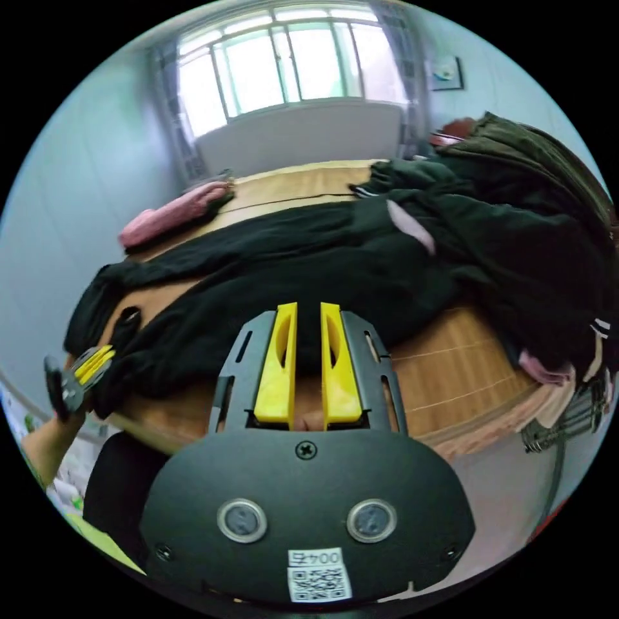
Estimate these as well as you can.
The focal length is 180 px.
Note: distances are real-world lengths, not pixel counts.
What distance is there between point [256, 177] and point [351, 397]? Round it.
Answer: 148 centimetres
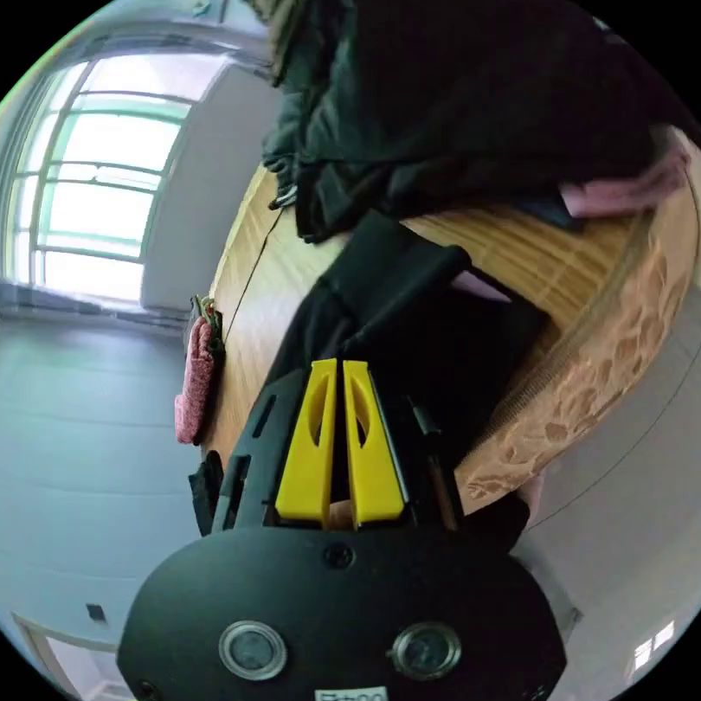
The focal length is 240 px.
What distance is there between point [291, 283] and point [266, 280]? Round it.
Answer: 17 centimetres
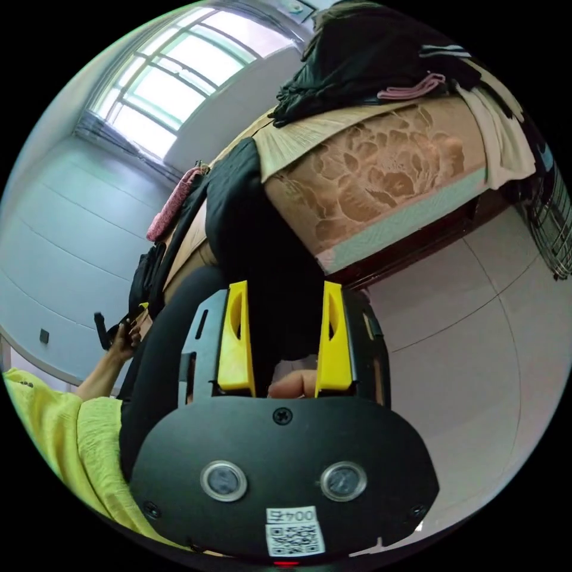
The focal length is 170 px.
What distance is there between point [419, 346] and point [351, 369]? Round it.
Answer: 57 centimetres
